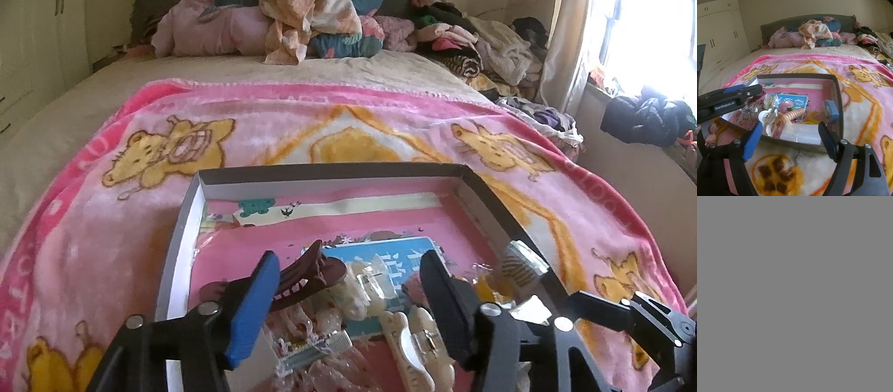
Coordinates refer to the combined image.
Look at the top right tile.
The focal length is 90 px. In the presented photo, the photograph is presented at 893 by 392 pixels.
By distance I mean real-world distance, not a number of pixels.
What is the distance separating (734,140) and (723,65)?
99.64 inches

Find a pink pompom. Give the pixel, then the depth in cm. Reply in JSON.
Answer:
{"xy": [784, 106], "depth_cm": 19.7}

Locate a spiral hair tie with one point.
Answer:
[796,113]

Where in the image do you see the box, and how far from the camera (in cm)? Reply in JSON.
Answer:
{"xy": [838, 93], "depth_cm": 21.1}

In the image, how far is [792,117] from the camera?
17.7 cm

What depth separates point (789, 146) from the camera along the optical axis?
14.5 cm

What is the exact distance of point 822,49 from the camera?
787 millimetres

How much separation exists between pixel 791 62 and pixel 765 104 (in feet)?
1.18

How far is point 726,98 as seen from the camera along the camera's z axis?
9.5 cm

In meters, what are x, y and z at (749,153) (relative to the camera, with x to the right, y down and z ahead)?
(-0.039, 0.048, 0.063)

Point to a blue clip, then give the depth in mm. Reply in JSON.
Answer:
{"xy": [831, 112], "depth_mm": 155}

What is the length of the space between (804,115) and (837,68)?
1.015 ft

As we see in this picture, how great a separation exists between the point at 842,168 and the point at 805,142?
97 mm

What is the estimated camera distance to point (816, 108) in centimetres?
22.1

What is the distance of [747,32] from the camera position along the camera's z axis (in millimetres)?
1984

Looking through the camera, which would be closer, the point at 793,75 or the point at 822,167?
the point at 822,167

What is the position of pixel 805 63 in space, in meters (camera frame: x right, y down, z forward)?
(0.056, -0.186, 0.469)

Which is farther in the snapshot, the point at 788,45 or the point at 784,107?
the point at 788,45

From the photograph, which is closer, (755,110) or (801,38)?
(755,110)

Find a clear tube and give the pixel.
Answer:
(803, 134)

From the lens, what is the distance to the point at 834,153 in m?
0.06

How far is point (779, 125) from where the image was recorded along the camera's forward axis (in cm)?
16.4
